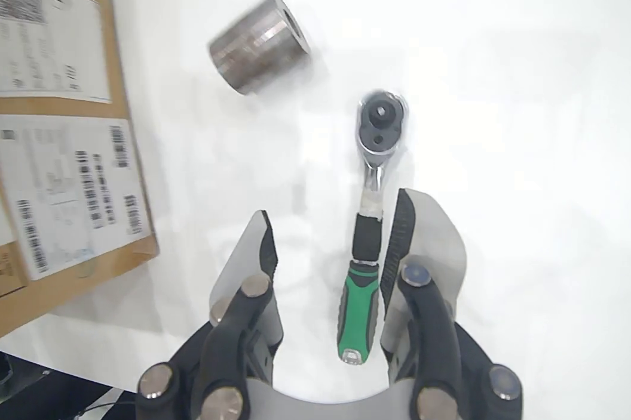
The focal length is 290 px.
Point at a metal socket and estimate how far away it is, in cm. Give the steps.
Position in the image: (260, 43)
Edge pixels: (238, 19), (278, 75)
Size in pixels = √((278 - 238)² + (75 - 19)²) = 69 px
Real size ≈ 3.8 cm
Depth = focal length × real size / size in pixels = 290 × 3.8 / 69 = 16.0 cm
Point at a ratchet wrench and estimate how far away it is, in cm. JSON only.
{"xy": [369, 219], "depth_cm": 20.4}
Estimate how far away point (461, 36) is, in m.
0.17
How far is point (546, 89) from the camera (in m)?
0.17
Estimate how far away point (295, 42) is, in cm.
16.6
